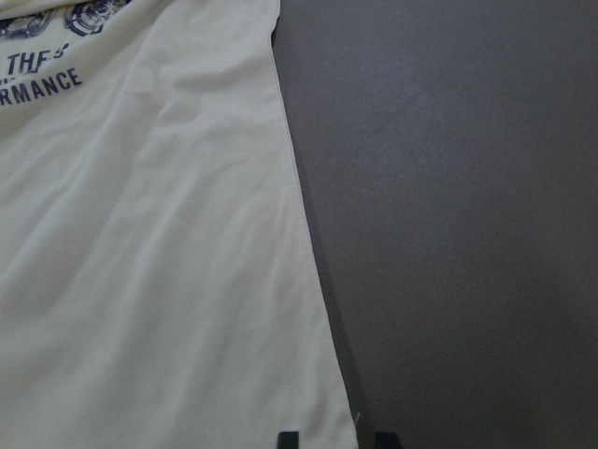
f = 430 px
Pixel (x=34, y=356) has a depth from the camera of 18.5 centimetres.
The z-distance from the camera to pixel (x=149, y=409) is 17.1 centimetres.
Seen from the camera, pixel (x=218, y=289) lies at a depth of 18.9 centimetres.
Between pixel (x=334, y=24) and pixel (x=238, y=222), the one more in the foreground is pixel (x=238, y=222).
